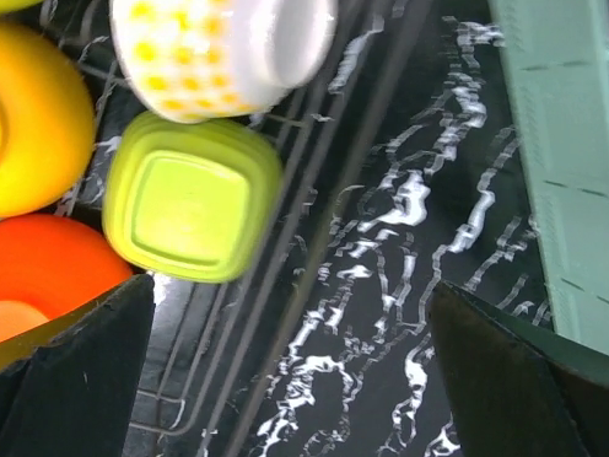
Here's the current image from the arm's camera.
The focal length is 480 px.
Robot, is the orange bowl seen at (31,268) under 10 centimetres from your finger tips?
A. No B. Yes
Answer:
A
